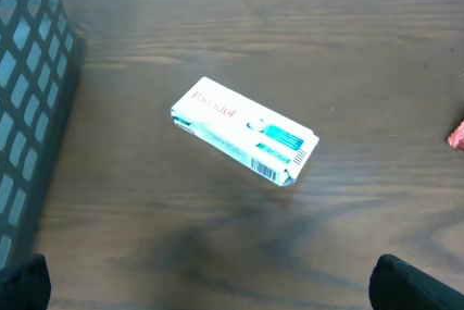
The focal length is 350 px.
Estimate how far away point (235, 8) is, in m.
0.435
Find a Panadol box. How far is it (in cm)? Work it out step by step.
Pixel: (253, 133)
Edges: (185, 94), (305, 163)
Span in pixels = √((305 - 185)² + (163 - 94)²) = 138 px
Physical span ≈ 12.8 cm
Distance from the camera = focal length · physical span / span in pixels = 350 · 12.8 / 138 = 32.5 cm
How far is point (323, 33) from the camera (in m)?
0.400
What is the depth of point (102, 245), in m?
0.288
